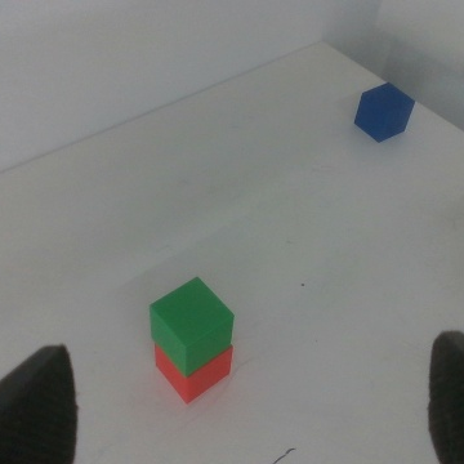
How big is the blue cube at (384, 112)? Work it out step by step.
Physical size ≈ 7.6 cm
Edges: (361, 95), (405, 127)
Apparent size = √((405 - 361)² + (127 - 95)²) = 54 px
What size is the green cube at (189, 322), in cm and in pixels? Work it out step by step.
Physical size ≈ 6.7 cm
Edges: (169, 294), (214, 356)
Apparent size = √((214 - 169)² + (356 - 294)²) = 77 px
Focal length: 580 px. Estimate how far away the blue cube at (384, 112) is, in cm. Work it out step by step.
Depth = focal length × physical size / apparent size = 580 × 7.6 / 54 = 81.6 cm
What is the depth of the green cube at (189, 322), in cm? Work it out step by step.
Depth = focal length × physical size / apparent size = 580 × 6.7 / 77 = 50.5 cm
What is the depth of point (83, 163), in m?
0.765
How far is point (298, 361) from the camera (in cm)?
58.1
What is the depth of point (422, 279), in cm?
65.6
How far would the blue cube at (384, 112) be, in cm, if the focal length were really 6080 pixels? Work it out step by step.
Depth = focal length × physical size / apparent size = 6080 × 7.6 / 54 = 855.7 cm
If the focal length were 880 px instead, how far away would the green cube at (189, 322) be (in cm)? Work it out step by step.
Depth = focal length × physical size / apparent size = 880 × 6.7 / 77 = 76.6 cm
